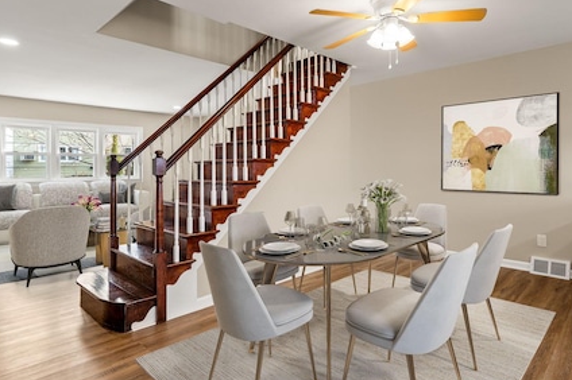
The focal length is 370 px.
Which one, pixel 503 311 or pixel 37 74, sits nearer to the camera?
pixel 503 311

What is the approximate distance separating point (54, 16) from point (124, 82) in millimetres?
2352

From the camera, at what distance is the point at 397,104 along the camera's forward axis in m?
5.13

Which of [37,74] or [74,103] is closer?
[37,74]

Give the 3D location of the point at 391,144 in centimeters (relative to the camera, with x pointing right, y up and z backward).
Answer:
(152, 67, -524)

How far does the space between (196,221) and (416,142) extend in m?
3.22

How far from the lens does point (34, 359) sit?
7.95ft

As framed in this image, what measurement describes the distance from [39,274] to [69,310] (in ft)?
4.79

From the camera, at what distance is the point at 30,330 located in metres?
2.82

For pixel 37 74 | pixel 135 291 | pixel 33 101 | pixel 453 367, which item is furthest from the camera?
pixel 33 101

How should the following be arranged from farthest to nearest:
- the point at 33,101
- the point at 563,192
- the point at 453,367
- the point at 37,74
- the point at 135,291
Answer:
the point at 33,101 → the point at 37,74 → the point at 563,192 → the point at 135,291 → the point at 453,367

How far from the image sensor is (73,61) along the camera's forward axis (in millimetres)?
4283

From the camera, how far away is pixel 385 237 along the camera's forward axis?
2538 millimetres

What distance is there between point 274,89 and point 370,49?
1162 mm

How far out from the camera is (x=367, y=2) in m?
2.72

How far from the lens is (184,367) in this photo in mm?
2315

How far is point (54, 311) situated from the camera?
3.17 metres

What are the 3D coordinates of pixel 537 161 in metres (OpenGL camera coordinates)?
(2.75, 0.33, -3.98)

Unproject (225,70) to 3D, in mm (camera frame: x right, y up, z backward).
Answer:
(-757, 1518, -4529)

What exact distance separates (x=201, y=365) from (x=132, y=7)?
3.30 metres

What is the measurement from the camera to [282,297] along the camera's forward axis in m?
2.15

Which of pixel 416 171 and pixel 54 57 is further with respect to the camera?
pixel 416 171

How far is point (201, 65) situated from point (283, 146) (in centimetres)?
173
